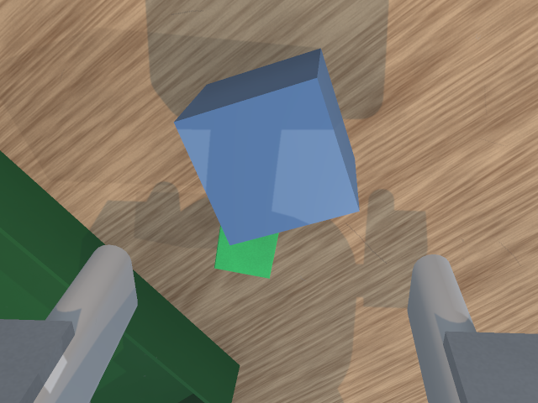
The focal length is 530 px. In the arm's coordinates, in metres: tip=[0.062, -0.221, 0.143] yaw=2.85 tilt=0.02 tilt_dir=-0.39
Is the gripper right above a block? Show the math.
Block: at (271, 149)
Going straight down, the gripper lands at: (290, 185)
Error right in the image ≈ -0.007 m
Error up in the image ≈ 0.015 m
Image right, in the arm's axes = (cos(yaw), sin(yaw)) = (cos(2.85), sin(2.85)) = (-0.958, 0.287)
Image up, in the arm's axes = (-sin(yaw), cos(yaw)) = (-0.287, -0.958)
Move = error right · image right + error up · image up = -0.007 · (-0.958, 0.287) + 0.015 · (-0.287, -0.958) = (0.002, -0.016) m
Target = tip + move = (0.062, -0.221) + (0.002, -0.016) = (0.064, -0.237) m
Distance to move = √(0.002² + (-0.016)²) = 0.016 m
Lined up (within 0.02 m)? 0.016 < 0.02, so yes
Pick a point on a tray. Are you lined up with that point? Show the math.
Tray: at (63, 255)
Going straight down, the gripper lands at: (290, 185)
Error right in the image ≈ -0.109 m
Error up in the image ≈ -0.054 m
Image right, in the arm's axes = (cos(yaw), sin(yaw)) = (cos(2.85), sin(2.85)) = (-0.958, 0.287)
Image up, in the arm's axes = (-sin(yaw), cos(yaw)) = (-0.287, -0.958)
Move = error right · image right + error up · image up = -0.109 · (-0.958, 0.287) + (-0.054) · (-0.287, -0.958) = (0.120, 0.020) m
Target = tip + move = (0.062, -0.221) + (0.120, 0.020) = (0.182, -0.201) m
Distance to move = √(0.120² + 0.020²) = 0.122 m
Lined up (within 0.02 m)? 0.122 ≥ 0.02, so no
